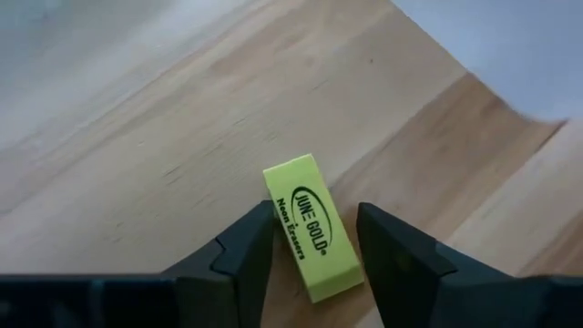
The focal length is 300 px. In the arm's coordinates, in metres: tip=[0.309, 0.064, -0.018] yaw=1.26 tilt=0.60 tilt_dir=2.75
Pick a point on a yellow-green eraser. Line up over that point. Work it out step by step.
Yellow-green eraser: at (310, 226)
Spot straight below the gripper: (320, 218)
Gap right in the picture ≈ -0.004 m
Gap up in the picture ≈ -0.002 m
Picture right, in the arm's axes = (cos(yaw), sin(yaw)) = (cos(1.26), sin(1.26)) = (0.306, 0.952)
Picture up, in the arm's axes = (-sin(yaw), cos(yaw)) = (-0.952, 0.306)
Move = gap right × picture right + gap up × picture up = -0.004 × (0.306, 0.952) + (-0.002) × (-0.952, 0.306) = (0.001, -0.004) m
New position = tip + move = (0.309, 0.064) + (0.001, -0.004) = (0.310, 0.060) m
Distance to move = √(0.001² + (-0.004)²) = 0.004 m
Lined up to begin with (within 0.02 m)? 0.004 < 0.02, so yes
